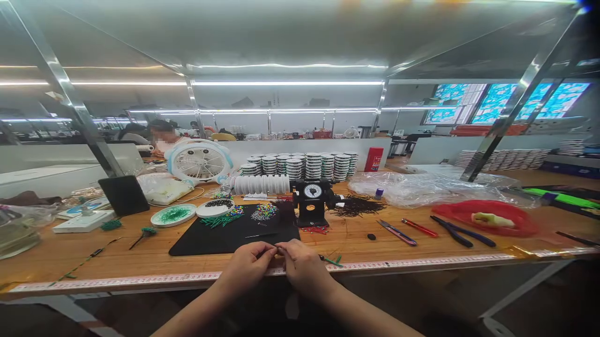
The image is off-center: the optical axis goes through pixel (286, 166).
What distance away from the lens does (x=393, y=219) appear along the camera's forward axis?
1.457 ft

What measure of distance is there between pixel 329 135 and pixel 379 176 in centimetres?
284.5

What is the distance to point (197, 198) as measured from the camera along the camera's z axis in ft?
1.922

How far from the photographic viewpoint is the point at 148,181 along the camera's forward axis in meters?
0.617

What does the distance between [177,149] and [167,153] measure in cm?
5.2

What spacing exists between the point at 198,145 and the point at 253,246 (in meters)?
0.586

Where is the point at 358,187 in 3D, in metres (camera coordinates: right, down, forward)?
(0.304, 0.119, 0.622)

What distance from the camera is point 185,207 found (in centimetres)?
52.0

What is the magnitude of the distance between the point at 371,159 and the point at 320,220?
586mm

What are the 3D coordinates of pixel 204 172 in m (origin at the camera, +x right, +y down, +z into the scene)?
(-0.424, 0.047, 0.771)

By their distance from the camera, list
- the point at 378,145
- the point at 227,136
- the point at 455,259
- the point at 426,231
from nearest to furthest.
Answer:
1. the point at 455,259
2. the point at 426,231
3. the point at 378,145
4. the point at 227,136

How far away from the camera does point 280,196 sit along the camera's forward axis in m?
0.571

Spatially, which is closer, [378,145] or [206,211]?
[206,211]

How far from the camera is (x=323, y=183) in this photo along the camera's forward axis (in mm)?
407

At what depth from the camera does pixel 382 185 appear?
1.944ft

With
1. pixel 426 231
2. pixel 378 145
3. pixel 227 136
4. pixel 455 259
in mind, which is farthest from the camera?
pixel 227 136

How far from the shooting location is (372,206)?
0.521 meters

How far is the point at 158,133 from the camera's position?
1302 mm

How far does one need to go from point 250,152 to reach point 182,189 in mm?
387

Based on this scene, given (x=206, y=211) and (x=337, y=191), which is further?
(x=337, y=191)

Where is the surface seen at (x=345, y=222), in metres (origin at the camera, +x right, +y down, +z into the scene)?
(0.177, 0.222, 0.436)

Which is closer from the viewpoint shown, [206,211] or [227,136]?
[206,211]

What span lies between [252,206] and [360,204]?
0.387m
